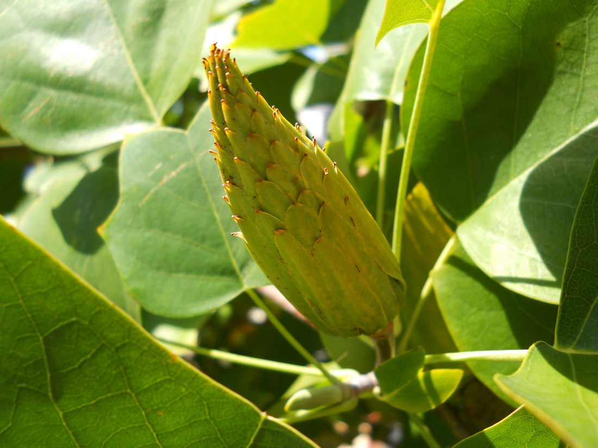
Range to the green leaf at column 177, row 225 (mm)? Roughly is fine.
151 mm.
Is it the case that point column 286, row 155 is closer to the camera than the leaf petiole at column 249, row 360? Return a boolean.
True
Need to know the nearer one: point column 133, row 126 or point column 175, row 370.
Point column 175, row 370.
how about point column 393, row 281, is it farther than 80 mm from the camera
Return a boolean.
True
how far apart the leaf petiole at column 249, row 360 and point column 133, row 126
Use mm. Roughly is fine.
65 mm.
